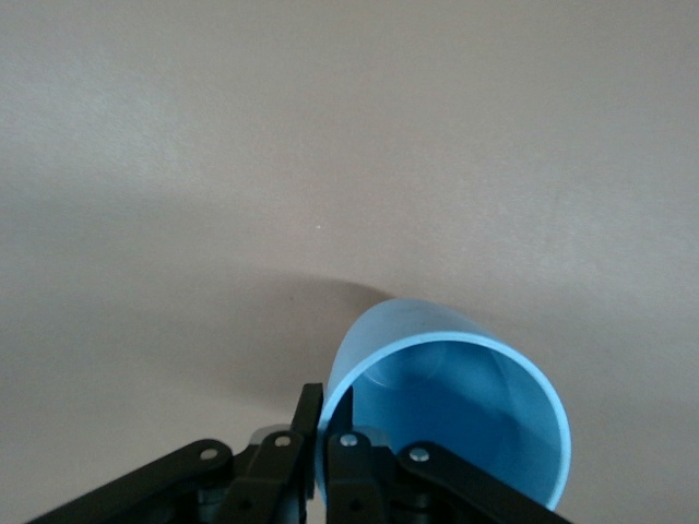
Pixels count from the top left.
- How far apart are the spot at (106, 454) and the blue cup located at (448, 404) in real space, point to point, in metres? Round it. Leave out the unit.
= 0.20
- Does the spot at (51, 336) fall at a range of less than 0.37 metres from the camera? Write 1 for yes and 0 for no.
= 1
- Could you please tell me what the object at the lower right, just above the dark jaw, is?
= A light blue cup
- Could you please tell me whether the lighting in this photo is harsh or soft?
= The lighting is fairly soft, with blurry-edged shadows and gentle sheen on the surface.
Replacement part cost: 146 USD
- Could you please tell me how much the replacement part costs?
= 146 USD
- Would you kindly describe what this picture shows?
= A black robotic gripper is holding or touching a light blue cup against a plain, pale grey surface.
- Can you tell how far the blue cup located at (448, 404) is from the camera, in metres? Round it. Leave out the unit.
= 0.20
